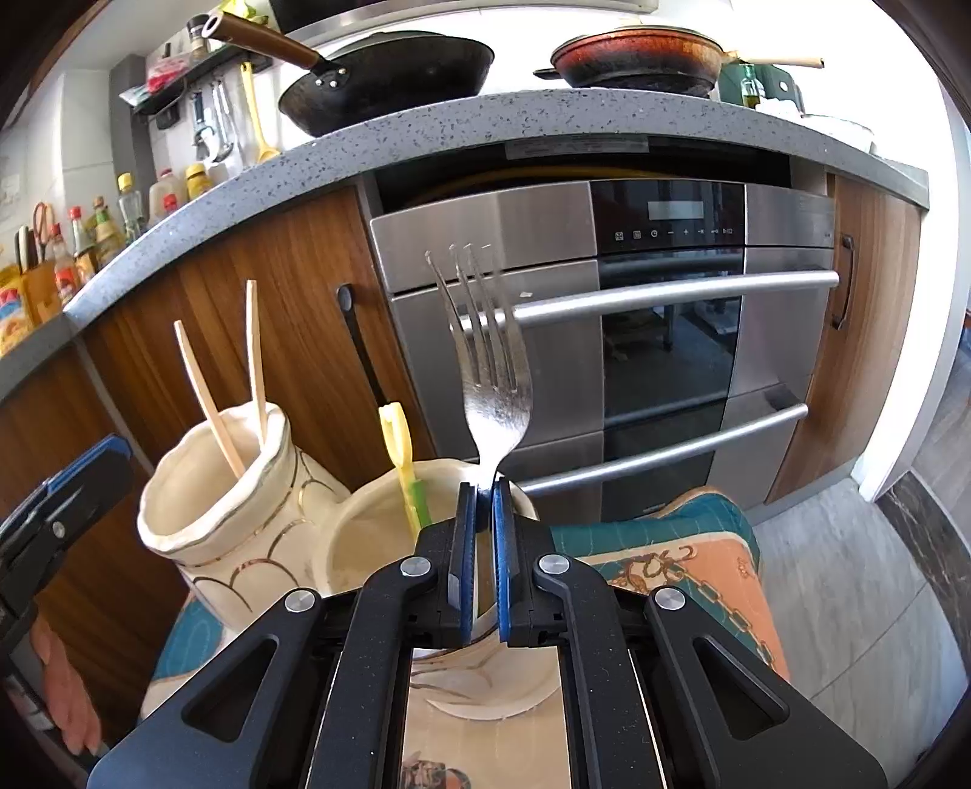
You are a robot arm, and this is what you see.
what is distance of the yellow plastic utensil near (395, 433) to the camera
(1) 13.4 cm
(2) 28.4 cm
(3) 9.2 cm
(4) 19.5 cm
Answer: 1
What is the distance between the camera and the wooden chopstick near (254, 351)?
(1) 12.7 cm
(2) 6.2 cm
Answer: 1
